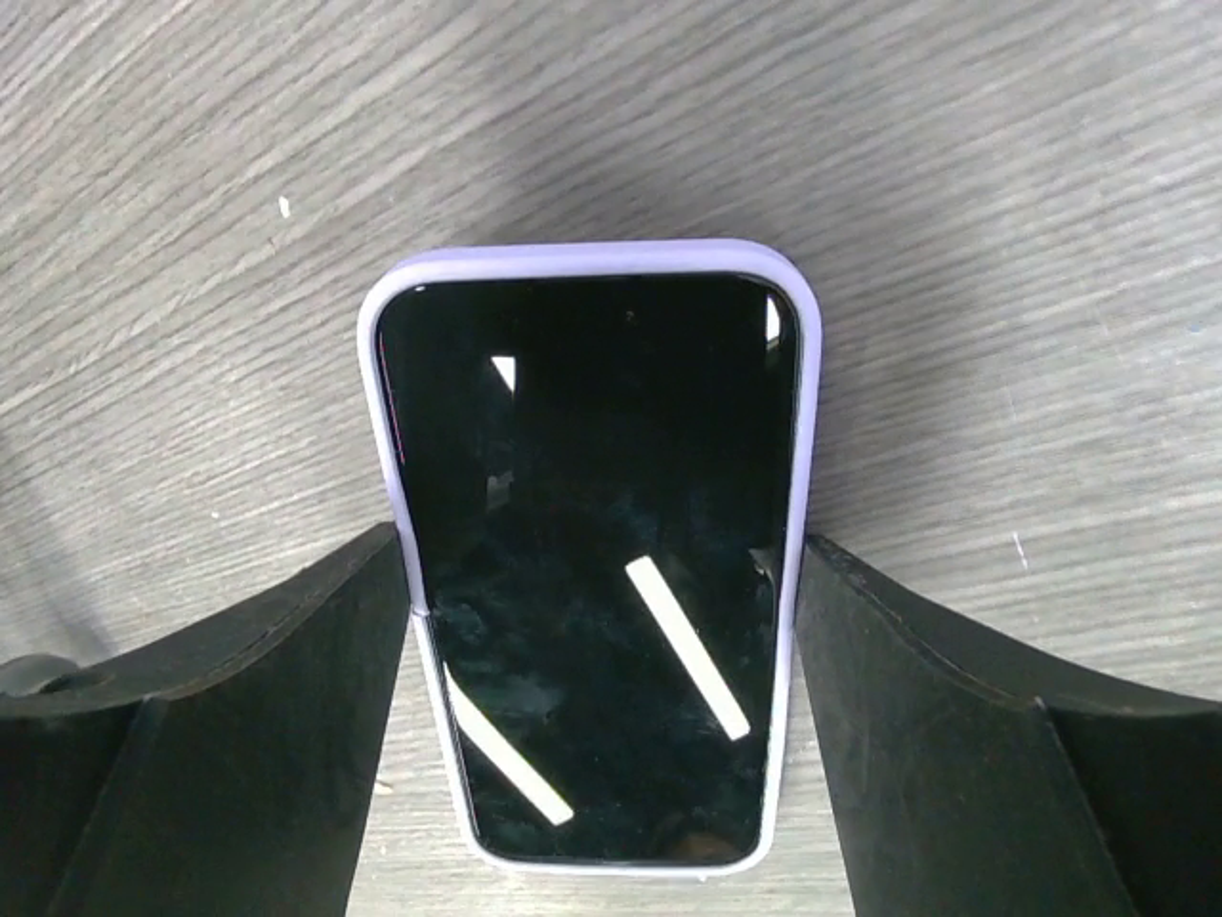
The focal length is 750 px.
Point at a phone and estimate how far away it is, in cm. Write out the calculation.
Pixel: (596, 478)
Endpoints: (405, 558), (800, 558)
Size in the image = 800 - 405 = 395 px
True size: about 7.3 cm
Depth = focal length * true size / size in the image = 750 * 7.3 / 395 = 13.9 cm
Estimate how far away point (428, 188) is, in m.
0.14
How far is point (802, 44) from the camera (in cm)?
11.4
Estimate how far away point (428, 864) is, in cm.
24.2
